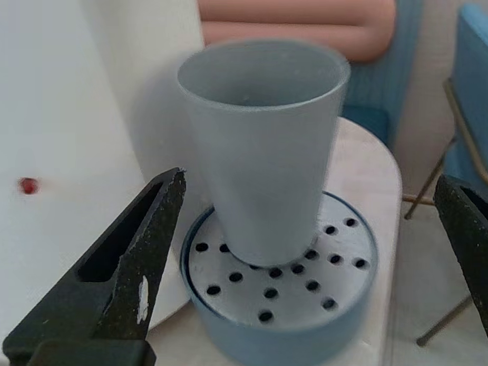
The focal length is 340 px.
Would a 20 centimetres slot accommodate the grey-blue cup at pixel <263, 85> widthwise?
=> yes
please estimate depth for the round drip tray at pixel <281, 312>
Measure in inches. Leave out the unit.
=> 7.4
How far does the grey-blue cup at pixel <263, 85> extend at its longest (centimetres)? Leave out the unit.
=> 12.2
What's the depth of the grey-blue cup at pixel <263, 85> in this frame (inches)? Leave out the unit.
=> 7.8
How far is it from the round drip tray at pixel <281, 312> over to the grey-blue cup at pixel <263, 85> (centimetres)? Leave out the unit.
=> 12.8
